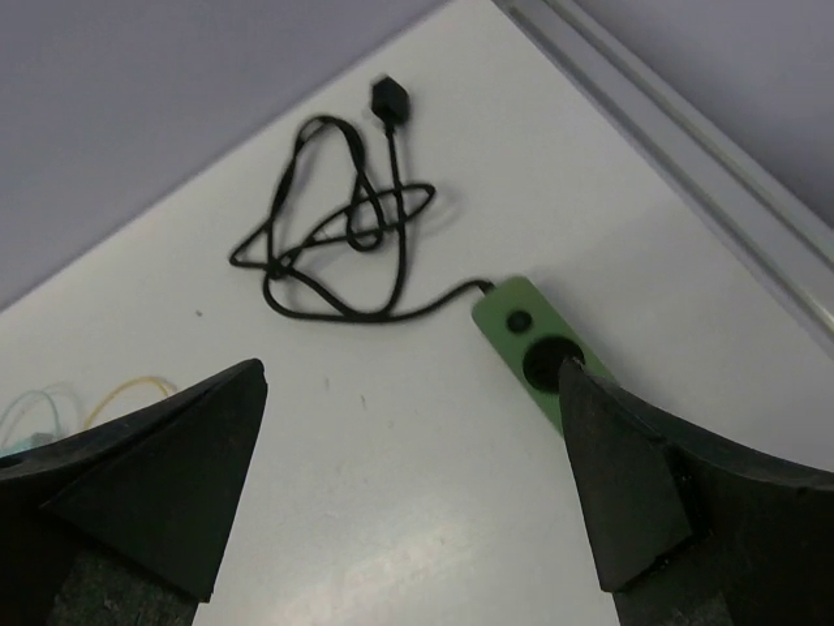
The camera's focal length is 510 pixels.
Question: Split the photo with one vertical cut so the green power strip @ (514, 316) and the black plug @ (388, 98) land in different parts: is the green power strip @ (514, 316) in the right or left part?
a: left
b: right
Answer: b: right

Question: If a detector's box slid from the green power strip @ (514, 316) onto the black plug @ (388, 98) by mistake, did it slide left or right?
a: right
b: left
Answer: b: left

